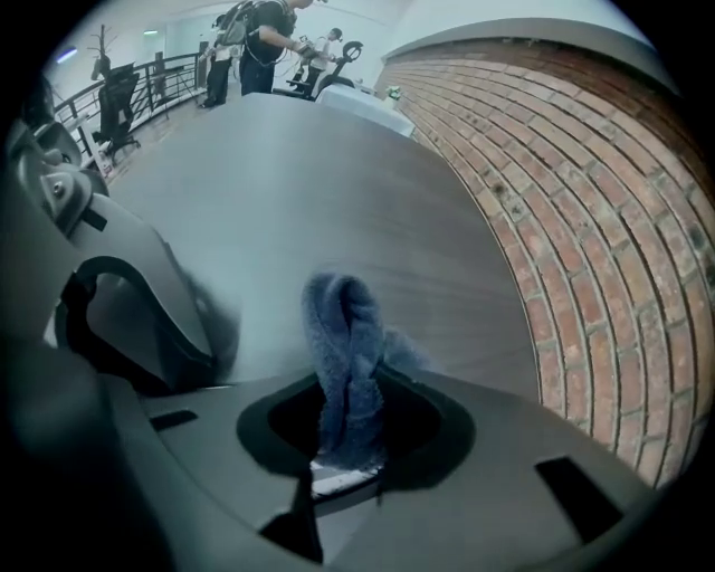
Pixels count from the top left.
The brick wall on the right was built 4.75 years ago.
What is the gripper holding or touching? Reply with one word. Cloth
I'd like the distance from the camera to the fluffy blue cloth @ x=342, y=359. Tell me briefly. Around 0.088 meters.
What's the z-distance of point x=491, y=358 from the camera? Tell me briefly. Around 0.194 meters.
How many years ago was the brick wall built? 4.75 years ago
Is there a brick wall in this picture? Yes, on the right.
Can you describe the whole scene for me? A fisheye view looks past a grey gripper with a fluffy blue cloth at its opening, over a smooth grey surface. A brick wall curves along the right side. In the background, people stand in a bright room with a black office chair and a dark railing.
